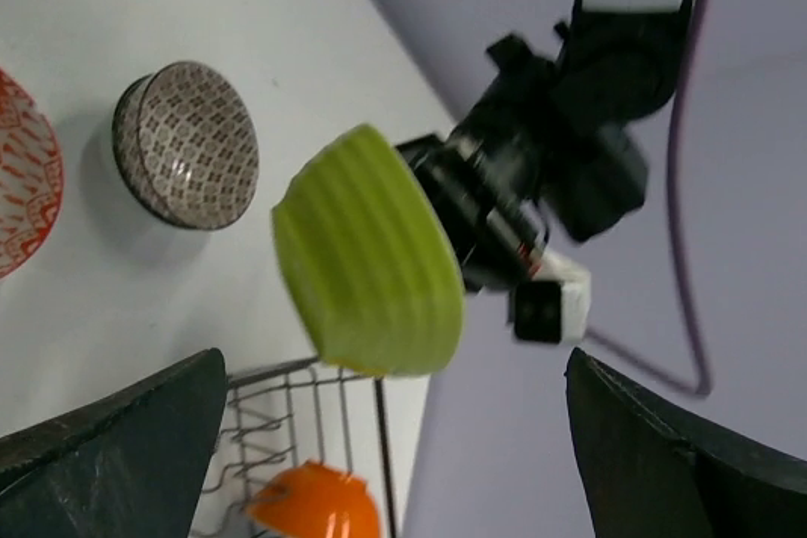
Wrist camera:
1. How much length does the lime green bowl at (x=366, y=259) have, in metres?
0.095 metres
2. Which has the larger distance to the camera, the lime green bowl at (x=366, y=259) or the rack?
the rack
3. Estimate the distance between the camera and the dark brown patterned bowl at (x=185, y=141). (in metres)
0.458 metres
